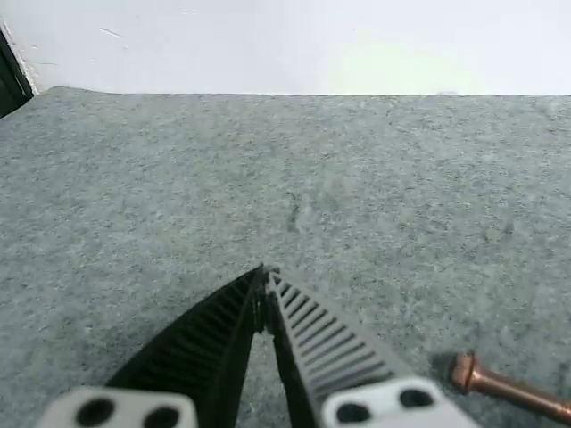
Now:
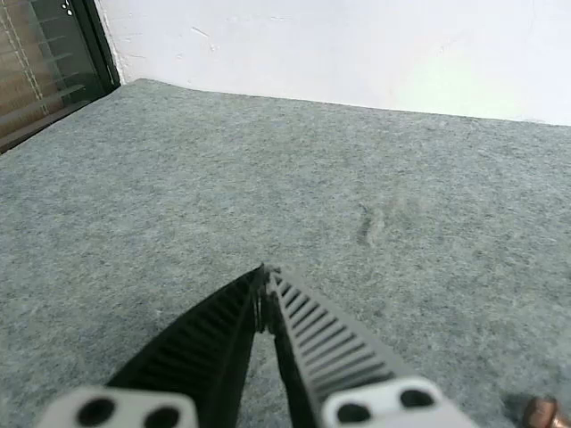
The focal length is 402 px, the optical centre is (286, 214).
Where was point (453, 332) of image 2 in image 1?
[382, 304]
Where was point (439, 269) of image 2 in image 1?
[366, 246]
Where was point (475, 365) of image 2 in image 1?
[404, 332]
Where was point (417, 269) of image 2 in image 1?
[345, 249]
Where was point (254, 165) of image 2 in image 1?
[181, 165]
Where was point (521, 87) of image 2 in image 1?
[431, 62]
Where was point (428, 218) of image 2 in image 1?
[354, 198]
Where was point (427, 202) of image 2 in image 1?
[352, 182]
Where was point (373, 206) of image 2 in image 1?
[301, 192]
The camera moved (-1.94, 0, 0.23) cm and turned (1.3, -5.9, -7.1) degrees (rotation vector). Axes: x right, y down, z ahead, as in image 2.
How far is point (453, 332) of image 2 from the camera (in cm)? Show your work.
Match in image 1: (382, 304)
Lens distortion: small
With the camera's turn undone = (382, 304) rotated by (-1.3, 5.9, 7.1) degrees = (415, 331)
Disparity in x = 415 − 453 = -38 px
Pixels from centre = 415 − 286 = 129 px
Depth = (focal length × move right − pixels from centre × move ahead) / disparity = (402 × (-1.94) − 129 × 0.23) / (-38) = (-779.88 − 29.67) / (-38) = -809.55 / (-38) = 21.3 cm
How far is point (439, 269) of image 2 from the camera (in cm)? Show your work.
Match in image 1: (366, 246)
Lens distortion: small
With the camera's turn undone = (366, 246) rotated by (-1.3, 5.9, 7.1) degrees = (405, 269)
Disparity in x = 405 − 439 = -34 px
Pixels from centre = 405 − 286 = 119 px
Depth = (focal length × move right − pixels from centre × move ahead) / disparity = (402 × (-1.94) − 119 × 0.23) / (-34) = (-779.88 − 27.37) / (-34) = -807.25 / (-34) = 23.7 cm
